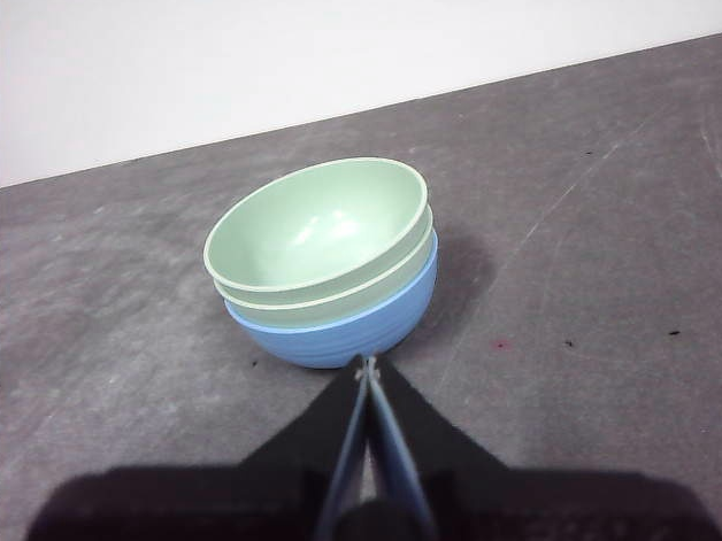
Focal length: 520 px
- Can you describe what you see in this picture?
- Two pale green bowls are stacked inside a blue bowl on a dark, worn surface, with my gripper in front of them and a white area behind.
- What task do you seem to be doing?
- Stacking or unstacking bowls
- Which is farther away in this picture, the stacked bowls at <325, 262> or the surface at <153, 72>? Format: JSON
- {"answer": "surface at <153, 72>"}
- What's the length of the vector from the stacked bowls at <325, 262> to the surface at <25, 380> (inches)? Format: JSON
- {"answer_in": 9.5}
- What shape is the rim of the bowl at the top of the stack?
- Round
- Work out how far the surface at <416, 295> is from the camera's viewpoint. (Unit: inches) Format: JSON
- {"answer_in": 11.2}
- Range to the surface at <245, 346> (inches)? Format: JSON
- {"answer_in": 14.3}
